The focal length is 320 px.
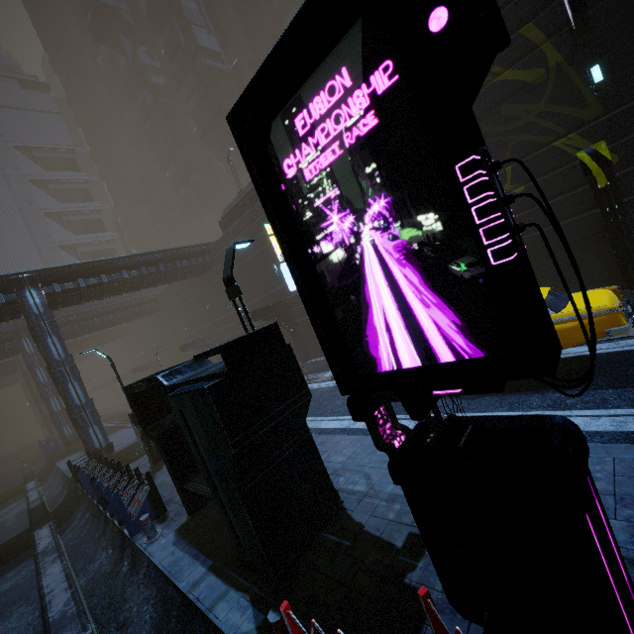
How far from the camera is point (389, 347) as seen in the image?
2975 mm

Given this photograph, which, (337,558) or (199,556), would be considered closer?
(337,558)

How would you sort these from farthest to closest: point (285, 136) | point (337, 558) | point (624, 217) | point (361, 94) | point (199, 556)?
1. point (624, 217)
2. point (199, 556)
3. point (337, 558)
4. point (285, 136)
5. point (361, 94)

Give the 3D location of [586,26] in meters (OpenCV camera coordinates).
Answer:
(8.14, -8.77, 9.56)

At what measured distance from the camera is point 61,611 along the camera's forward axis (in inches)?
283

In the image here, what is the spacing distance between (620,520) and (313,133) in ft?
18.7

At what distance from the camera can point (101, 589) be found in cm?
835

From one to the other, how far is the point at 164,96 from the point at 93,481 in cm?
5490

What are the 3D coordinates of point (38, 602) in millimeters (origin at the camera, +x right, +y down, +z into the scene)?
(-8151, 8354, 9266)

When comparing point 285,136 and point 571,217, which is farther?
point 571,217

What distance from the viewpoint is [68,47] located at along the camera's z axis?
6266 cm

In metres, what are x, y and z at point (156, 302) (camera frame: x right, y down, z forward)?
(-19.68, -1.76, 38.75)

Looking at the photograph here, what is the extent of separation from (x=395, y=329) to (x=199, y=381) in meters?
3.73

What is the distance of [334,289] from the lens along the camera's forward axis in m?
3.19

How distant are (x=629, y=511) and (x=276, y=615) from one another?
4.58 m

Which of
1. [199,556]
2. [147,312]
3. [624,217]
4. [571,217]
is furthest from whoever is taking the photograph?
[147,312]

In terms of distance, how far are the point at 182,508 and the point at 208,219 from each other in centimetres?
5000

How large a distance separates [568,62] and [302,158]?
13821 mm

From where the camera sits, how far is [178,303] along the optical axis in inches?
1387

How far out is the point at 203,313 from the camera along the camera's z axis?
32.7m

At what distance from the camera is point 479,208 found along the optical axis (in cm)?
206

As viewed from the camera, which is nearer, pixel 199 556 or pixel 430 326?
pixel 430 326

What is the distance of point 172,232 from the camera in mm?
55562
